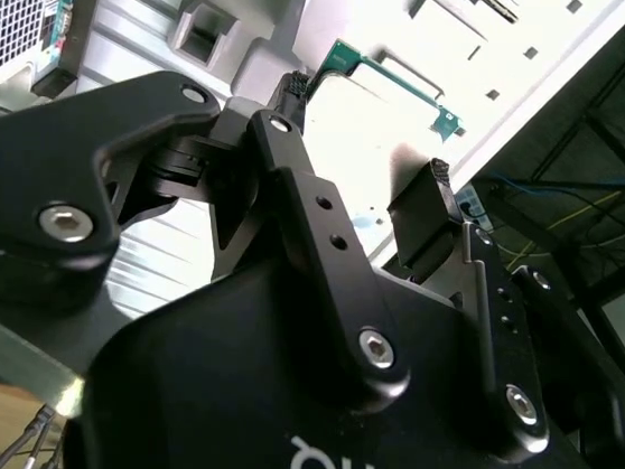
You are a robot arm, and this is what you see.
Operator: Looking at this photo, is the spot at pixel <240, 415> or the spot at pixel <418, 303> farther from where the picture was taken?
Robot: The spot at pixel <418, 303>
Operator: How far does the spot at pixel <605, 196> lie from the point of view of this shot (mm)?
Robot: 1410 mm
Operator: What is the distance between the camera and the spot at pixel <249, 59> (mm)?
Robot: 207 mm
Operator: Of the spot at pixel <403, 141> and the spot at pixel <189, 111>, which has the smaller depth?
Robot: The spot at pixel <189, 111>
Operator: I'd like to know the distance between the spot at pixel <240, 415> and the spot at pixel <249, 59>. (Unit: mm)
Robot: 182 mm
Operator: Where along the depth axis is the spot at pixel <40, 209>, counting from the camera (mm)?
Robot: 63 mm
